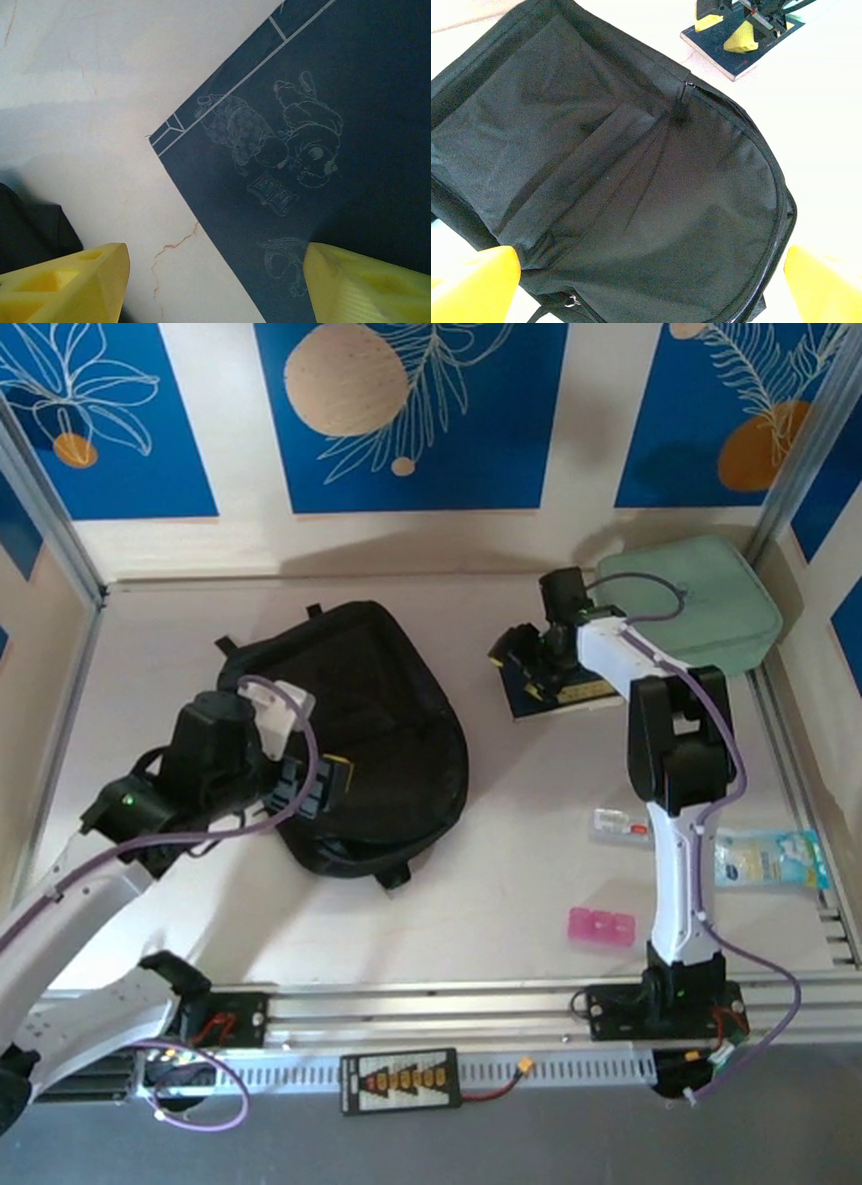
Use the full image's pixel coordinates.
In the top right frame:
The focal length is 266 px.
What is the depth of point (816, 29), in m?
0.496
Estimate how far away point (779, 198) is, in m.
0.276
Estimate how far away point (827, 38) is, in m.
0.488
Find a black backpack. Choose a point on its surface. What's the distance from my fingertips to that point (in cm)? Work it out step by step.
Where the fingertips would meet: at (651, 257), depth ≈ 9.3 cm
Black backpack: at (633, 188), depth ≈ 29.1 cm
Ahead = object depth - fingertip depth = 29.1 - 9.3 = 19.8 cm
Right of the fingertips ≈ -1.7 cm
Down from the fingertips ≈ -0.3 cm
Total distance = √(ahead² + right² + down²) = √(19.8² + (-1.7)² + (-0.3)²) = 19.9 cm
